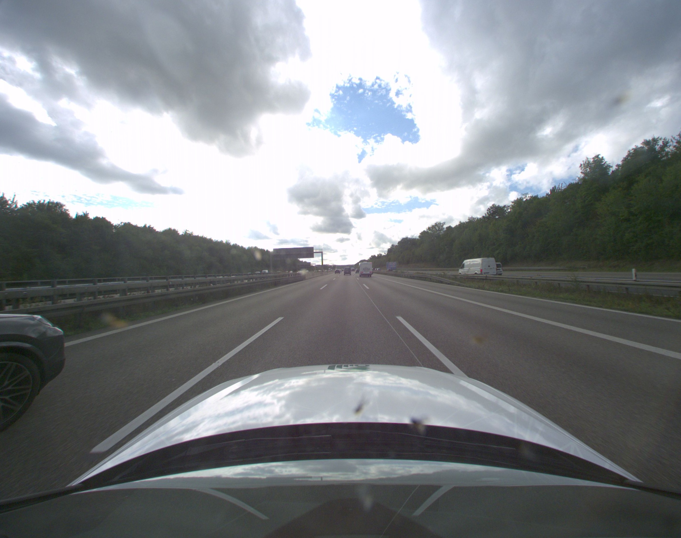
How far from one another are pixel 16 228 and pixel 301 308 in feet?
217

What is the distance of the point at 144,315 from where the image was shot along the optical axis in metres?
8.95

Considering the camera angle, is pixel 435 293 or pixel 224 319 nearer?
pixel 224 319

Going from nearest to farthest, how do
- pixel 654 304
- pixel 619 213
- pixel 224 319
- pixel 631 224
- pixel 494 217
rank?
pixel 224 319, pixel 654 304, pixel 631 224, pixel 619 213, pixel 494 217

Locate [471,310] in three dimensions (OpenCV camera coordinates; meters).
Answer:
(4.42, 1.49, 8.89)

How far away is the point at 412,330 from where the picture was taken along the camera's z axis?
20.3 ft

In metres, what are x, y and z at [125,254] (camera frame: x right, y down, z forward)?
(-53.97, -3.08, 62.45)

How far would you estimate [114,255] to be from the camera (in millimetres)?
56680

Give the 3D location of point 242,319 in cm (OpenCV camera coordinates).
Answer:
(-320, 161, 796)

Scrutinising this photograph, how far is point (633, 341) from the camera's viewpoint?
5.03 metres

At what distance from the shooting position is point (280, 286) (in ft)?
76.1

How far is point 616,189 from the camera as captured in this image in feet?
133

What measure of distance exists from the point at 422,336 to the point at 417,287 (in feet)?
50.1

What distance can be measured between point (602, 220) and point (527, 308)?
43.4 m

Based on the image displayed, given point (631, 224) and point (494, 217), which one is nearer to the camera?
point (631, 224)

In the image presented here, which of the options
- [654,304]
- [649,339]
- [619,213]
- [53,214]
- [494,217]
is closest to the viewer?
[649,339]

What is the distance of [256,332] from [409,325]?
3.93 meters

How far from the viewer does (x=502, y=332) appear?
19.1 ft

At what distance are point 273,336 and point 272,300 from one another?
24.2 feet

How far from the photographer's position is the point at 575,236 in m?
39.6

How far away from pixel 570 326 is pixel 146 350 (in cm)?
959

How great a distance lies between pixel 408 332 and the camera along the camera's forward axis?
19.5ft
